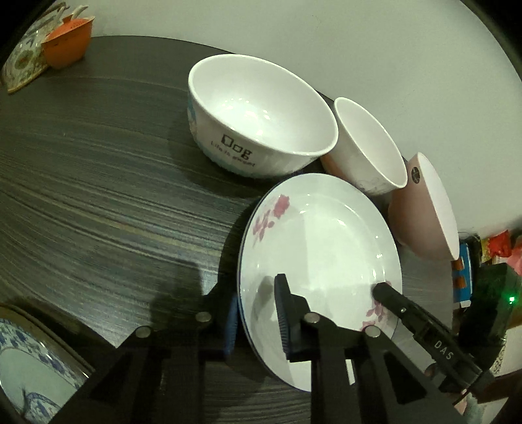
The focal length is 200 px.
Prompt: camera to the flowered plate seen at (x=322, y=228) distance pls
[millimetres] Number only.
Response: 152

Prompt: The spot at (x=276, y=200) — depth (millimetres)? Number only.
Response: 129

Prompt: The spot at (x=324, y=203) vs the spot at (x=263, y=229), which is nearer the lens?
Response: spot at (x=263, y=229)

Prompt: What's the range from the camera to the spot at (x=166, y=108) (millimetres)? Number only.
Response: 147

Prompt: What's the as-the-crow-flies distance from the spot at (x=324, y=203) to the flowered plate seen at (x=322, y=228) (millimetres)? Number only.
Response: 20

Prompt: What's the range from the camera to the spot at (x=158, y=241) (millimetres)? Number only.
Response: 113

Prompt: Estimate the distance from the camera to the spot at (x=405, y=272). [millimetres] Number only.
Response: 209

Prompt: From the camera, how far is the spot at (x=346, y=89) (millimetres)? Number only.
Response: 256

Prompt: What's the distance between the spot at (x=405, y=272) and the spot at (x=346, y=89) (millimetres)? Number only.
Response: 297

